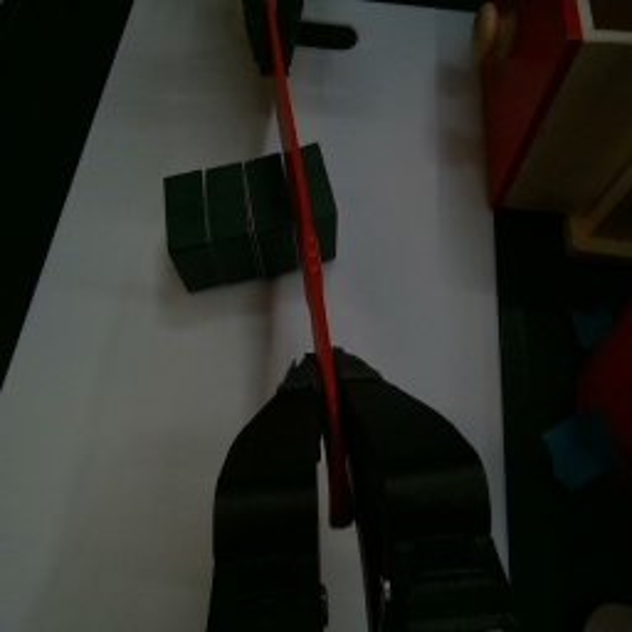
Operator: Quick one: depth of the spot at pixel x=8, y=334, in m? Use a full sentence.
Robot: Looking through the camera, the spot at pixel x=8, y=334 is about 0.222 meters away.
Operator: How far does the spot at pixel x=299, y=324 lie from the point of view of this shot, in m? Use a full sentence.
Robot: The distance from the camera to the spot at pixel x=299, y=324 is 0.222 meters.
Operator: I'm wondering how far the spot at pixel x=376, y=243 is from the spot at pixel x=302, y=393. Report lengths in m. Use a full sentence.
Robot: Measured in 3D, the distance from the spot at pixel x=302, y=393 to the spot at pixel x=376, y=243 is 0.150 meters.
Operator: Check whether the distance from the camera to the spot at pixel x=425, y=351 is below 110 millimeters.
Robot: No.
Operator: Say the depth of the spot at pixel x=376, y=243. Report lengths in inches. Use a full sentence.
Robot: Relative to the camera, the spot at pixel x=376, y=243 sits at a depth of 9.4 inches.
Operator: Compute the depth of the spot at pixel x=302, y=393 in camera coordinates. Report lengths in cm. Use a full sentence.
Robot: From the lens, the spot at pixel x=302, y=393 is about 10.2 centimeters away.
